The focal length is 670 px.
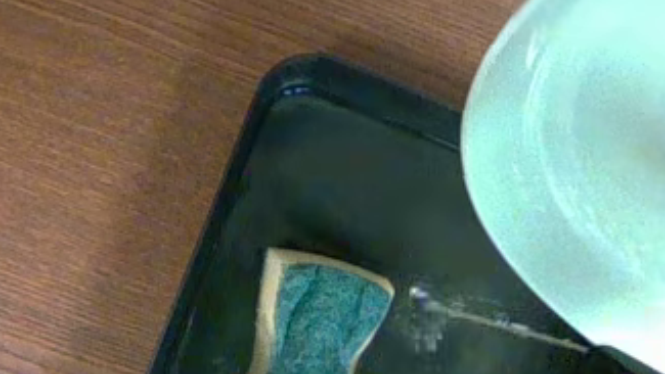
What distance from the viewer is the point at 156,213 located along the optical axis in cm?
30.3

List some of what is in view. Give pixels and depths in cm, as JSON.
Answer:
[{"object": "sponge", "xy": [301, 372], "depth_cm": 28.0}, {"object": "tray", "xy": [283, 172], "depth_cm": 31.1}]

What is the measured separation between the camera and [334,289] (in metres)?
0.284

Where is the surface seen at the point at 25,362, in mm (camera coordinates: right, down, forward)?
(-138, 79, 288)

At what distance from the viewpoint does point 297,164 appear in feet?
1.026

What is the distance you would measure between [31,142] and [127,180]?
4.8 centimetres

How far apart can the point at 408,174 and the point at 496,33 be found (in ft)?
0.285

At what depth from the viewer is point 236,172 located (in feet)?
0.995

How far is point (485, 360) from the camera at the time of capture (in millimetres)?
323

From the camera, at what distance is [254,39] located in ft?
1.043

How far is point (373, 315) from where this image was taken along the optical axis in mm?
288

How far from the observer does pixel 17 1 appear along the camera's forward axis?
29.8cm

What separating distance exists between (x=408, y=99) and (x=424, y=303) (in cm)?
9.6

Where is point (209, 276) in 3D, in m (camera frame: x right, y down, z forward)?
(-0.057, 0.041, 0.301)

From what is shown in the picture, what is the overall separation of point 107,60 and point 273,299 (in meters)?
0.137

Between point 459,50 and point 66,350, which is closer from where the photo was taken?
point 66,350

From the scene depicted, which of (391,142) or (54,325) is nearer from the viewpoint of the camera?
(54,325)
